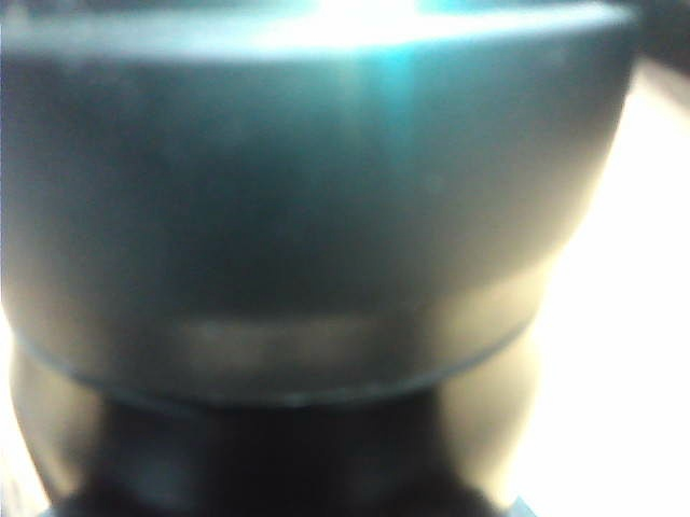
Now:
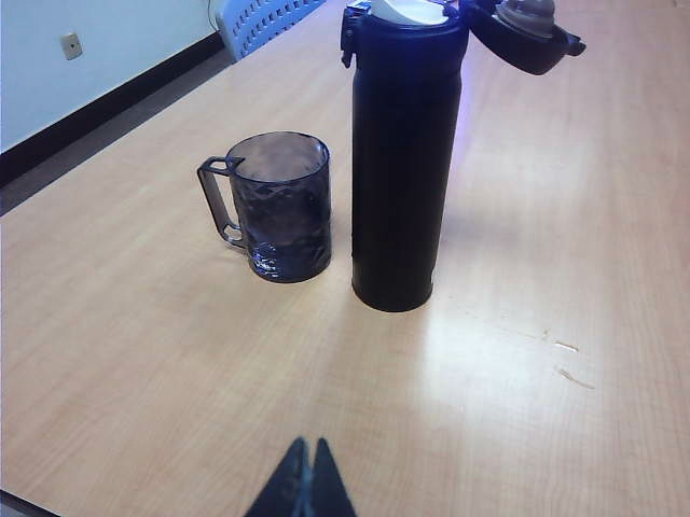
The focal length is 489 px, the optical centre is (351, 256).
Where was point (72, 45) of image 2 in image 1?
out of view
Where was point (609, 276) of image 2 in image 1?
out of view
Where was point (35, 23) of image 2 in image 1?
out of view
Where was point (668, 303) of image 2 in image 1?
out of view
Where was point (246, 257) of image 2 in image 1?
out of view
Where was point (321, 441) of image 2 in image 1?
out of view
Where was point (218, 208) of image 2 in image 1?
out of view
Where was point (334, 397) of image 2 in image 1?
out of view
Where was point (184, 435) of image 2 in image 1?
out of view
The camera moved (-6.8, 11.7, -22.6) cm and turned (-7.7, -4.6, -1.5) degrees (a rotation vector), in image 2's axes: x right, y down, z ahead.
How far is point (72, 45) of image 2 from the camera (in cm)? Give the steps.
In image 1: out of view, so can't triangulate
Estimated depth ≈ 215.5 cm
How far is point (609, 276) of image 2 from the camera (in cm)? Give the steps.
In image 1: out of view, so can't triangulate
Estimated depth ≈ 39.8 cm
